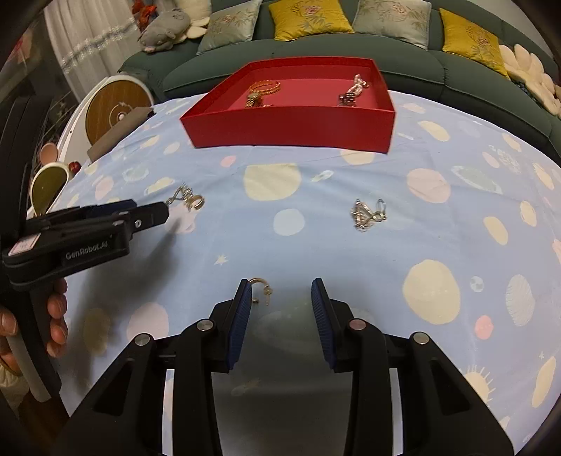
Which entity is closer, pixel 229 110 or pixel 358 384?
pixel 358 384

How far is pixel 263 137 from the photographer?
223 mm

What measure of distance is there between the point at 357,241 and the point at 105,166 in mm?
473

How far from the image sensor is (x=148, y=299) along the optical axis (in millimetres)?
151

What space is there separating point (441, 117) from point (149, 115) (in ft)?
2.027

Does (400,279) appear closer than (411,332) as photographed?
No

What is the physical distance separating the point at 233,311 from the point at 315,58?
418 millimetres

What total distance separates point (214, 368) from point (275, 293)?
8.0 cm

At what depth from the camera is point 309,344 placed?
116 mm

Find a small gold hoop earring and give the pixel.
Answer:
(259, 289)

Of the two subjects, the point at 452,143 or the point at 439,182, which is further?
the point at 452,143

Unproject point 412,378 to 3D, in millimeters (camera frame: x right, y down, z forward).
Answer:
(44, 50, 49)

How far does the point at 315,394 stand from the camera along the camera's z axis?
9.7 centimetres

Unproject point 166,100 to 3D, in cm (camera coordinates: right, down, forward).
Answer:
(-69.8, -77.7, 101.4)

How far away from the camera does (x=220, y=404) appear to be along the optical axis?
9.9 centimetres

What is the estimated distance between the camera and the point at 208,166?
9.13 inches

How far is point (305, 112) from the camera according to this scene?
182 millimetres

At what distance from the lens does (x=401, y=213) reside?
6.08 inches
